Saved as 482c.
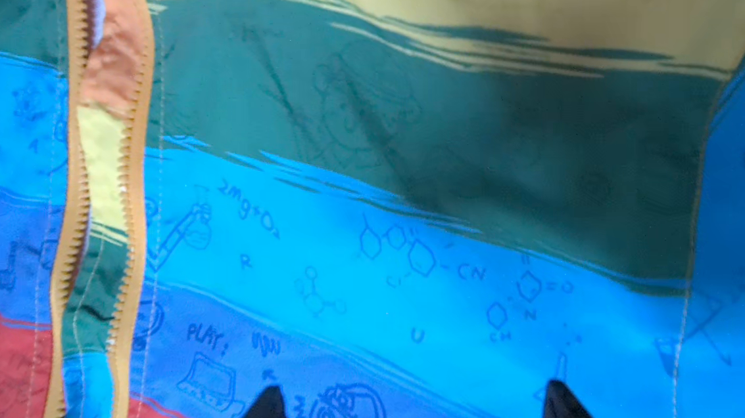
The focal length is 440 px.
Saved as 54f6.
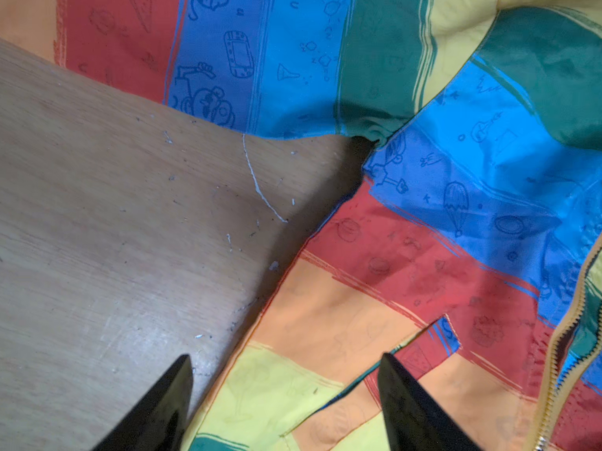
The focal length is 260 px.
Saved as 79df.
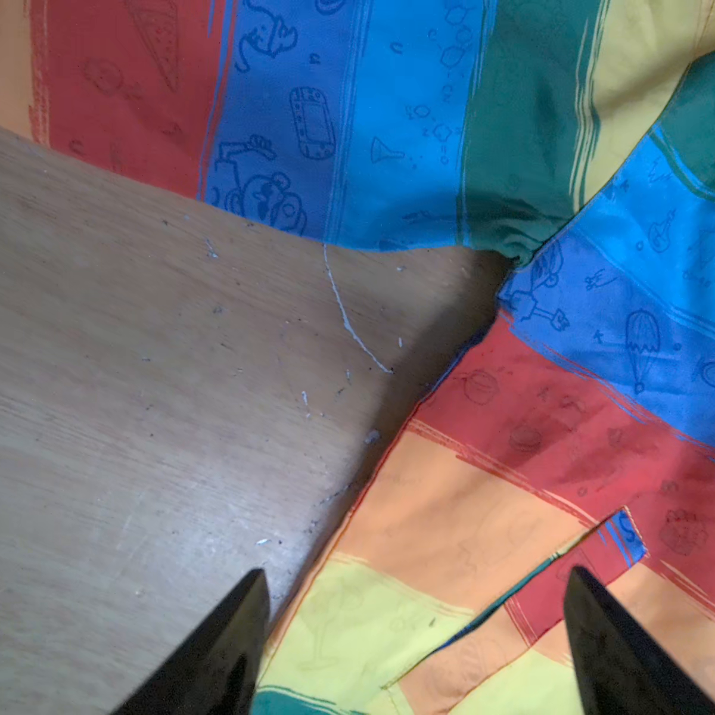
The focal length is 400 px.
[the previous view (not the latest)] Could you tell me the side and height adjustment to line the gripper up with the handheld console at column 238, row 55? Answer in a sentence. To face the handheld console at column 238, row 55 head-on, the hand should translate 2.2 centimetres left and 9.7 centimetres up.
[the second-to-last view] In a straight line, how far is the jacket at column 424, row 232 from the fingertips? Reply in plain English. Distance from the fingertips to the jacket at column 424, row 232: 14.2 centimetres.
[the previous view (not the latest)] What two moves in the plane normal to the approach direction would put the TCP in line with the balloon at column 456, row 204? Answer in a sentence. Centering the claw on the balloon at column 456, row 204 means moving it 13.0 centimetres right and 1.0 centimetres up.
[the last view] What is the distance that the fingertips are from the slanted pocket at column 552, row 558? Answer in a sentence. The distance separating the slanted pocket at column 552, row 558 from the fingertips is 12.3 centimetres.
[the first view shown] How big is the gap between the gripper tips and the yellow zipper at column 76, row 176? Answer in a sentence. Distance from the claw tips to the yellow zipper at column 76, row 176 is estimated at 16.7 centimetres.
